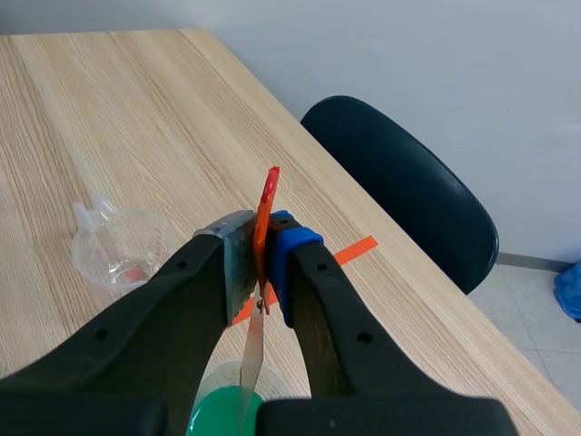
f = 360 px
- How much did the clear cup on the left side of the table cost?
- I can't tell the cup's price from a photo.
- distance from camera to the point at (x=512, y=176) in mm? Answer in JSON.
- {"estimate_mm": 1229}
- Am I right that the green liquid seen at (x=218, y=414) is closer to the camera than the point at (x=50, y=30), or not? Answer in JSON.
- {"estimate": true}
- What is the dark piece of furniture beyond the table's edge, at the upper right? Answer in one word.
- Chair
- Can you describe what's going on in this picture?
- A dark gripper is holding a slim item with an orange upper part and a pale lower end above a light wooden table. A clear cup stands on the left, a container with something green in it is at the bottom, and an orange strip lies on the tabletop. Past the table's edge there is a dark seat in front of a plain pale wall.
